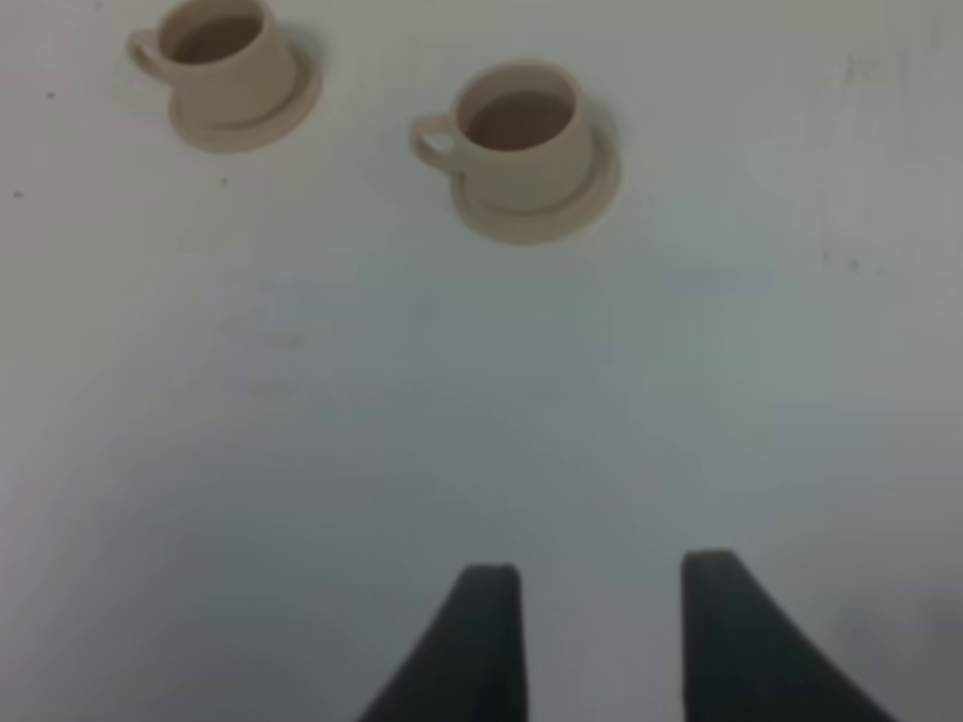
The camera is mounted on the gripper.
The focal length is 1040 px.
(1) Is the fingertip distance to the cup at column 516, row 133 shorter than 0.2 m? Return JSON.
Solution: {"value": false}
